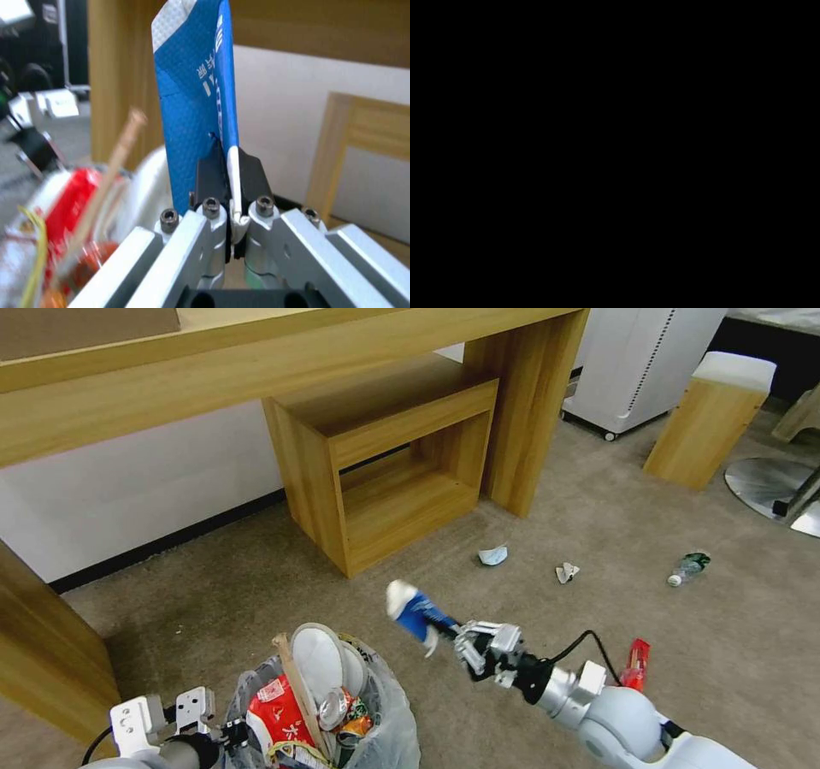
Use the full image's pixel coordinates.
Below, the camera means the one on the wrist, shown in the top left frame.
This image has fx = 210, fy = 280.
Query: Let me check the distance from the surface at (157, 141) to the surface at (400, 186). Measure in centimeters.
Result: ~102.8 cm.
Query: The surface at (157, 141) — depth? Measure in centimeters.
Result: ~82.4 cm.
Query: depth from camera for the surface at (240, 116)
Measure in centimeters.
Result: ~106.4 cm.
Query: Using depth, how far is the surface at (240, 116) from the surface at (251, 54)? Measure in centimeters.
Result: ~23.1 cm.
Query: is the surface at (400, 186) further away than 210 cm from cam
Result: No.
